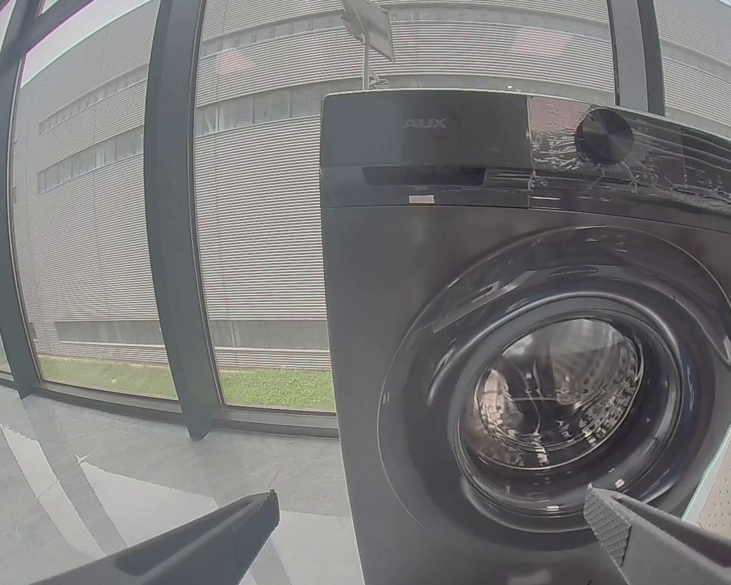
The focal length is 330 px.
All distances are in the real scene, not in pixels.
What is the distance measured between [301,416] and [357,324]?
0.930 meters

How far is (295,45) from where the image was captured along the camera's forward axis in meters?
0.940

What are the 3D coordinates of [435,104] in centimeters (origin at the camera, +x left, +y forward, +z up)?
(-6.3, 30.0, 18.9)

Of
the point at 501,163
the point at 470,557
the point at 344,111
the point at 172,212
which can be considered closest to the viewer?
the point at 501,163

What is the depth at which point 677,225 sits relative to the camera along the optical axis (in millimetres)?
258

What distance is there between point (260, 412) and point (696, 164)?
1366 mm

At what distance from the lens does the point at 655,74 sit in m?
0.600

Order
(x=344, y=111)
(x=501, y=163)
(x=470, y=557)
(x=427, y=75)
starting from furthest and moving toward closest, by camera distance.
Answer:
(x=427, y=75) → (x=470, y=557) → (x=344, y=111) → (x=501, y=163)

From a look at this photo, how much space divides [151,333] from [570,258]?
145.9cm

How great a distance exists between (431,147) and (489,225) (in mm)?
95

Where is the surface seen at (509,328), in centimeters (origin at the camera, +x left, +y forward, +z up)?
(-14.6, 31.0, -3.5)

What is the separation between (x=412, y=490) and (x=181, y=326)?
3.276 feet

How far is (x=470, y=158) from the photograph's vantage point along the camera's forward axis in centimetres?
29.2

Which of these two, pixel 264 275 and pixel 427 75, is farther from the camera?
pixel 264 275

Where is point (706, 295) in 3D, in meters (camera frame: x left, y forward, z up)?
(-0.360, 0.234, 0.008)

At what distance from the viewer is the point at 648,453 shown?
1.022ft

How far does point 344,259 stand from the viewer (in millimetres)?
348

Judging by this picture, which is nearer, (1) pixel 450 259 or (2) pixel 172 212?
(1) pixel 450 259

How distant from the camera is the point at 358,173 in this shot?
322 millimetres

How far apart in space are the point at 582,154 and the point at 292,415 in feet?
3.872

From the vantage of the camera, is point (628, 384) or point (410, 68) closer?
point (628, 384)

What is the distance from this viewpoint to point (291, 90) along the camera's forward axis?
97.1 centimetres

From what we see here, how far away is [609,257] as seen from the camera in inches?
10.65
